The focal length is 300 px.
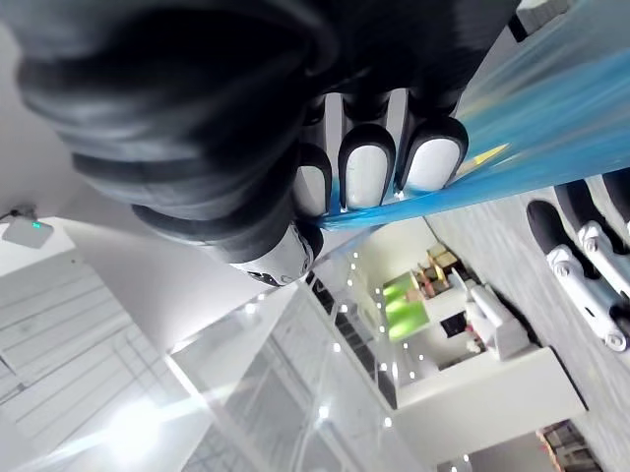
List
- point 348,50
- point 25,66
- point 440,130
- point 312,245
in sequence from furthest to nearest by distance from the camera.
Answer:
point 312,245 → point 440,130 → point 348,50 → point 25,66

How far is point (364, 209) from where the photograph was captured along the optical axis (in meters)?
0.117

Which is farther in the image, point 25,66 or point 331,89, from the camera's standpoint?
point 331,89

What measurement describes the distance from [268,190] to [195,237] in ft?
0.070

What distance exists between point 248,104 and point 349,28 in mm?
27

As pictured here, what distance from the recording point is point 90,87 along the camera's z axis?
40 millimetres

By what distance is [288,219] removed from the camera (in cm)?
9.5

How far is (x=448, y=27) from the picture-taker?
62 millimetres

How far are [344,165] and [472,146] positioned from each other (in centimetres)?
10.4

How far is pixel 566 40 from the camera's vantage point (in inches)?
7.09

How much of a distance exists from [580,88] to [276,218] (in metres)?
0.175

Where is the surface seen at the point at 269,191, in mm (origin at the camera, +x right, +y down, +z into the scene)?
(-9, -13, 73)

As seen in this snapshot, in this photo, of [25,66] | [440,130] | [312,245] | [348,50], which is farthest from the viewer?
[312,245]

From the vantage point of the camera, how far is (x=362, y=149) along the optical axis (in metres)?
0.095

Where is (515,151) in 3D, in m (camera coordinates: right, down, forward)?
(0.083, -0.037, 0.118)

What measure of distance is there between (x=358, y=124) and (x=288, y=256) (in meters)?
0.051

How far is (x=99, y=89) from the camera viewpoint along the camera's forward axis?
0.133 feet

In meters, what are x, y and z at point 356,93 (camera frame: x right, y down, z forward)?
(0.014, -0.041, 0.081)

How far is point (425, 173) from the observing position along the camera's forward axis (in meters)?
0.106

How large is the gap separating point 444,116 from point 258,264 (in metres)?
0.076

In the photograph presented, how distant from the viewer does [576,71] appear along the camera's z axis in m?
0.156

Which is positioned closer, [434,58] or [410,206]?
[434,58]

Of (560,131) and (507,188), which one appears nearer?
(507,188)
